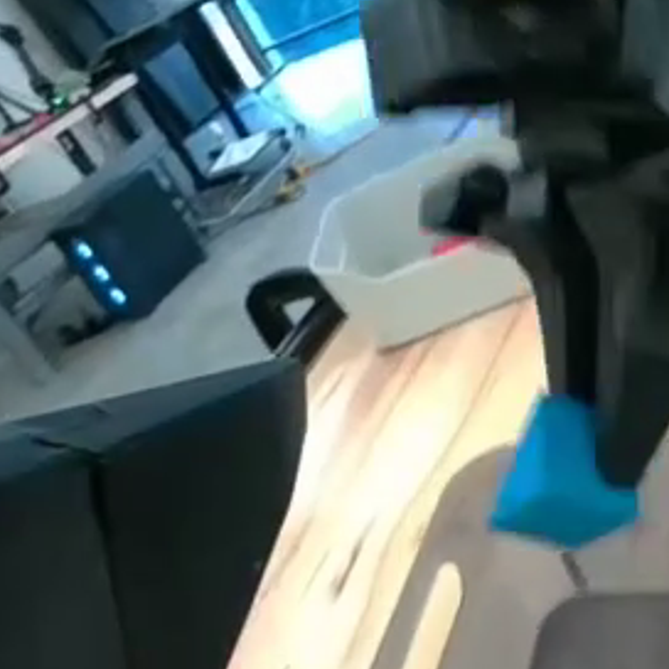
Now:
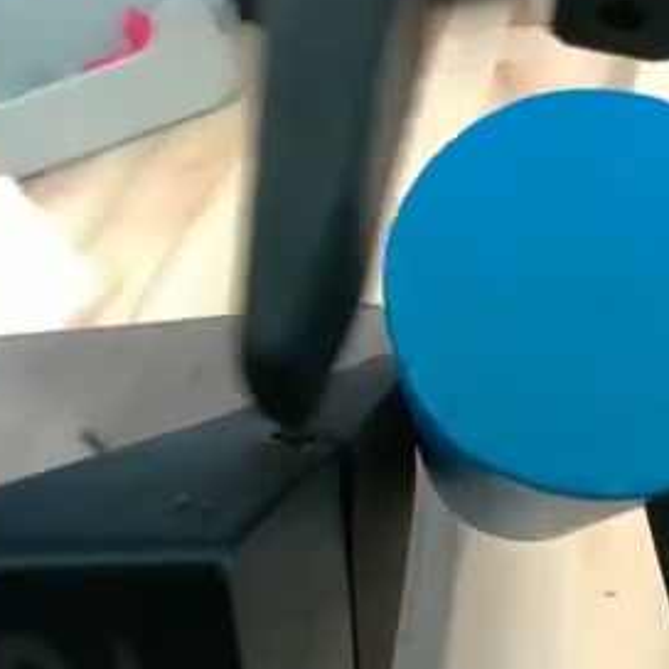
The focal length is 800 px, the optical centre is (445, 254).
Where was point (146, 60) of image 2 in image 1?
hidden
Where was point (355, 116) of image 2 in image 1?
moved
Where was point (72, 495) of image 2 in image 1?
on the gripper
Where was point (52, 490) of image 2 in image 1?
on the gripper
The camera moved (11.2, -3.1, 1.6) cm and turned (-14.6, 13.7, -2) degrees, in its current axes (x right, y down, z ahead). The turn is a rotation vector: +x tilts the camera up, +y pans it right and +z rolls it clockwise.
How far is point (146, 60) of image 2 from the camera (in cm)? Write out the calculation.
Same point in image 1: hidden, so can't triangulate
Estimated depth ≈ 48.7 cm
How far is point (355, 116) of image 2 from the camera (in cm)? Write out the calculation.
Same point in image 1: it moved, so can't triangulate
Estimated depth ≈ 5.9 cm
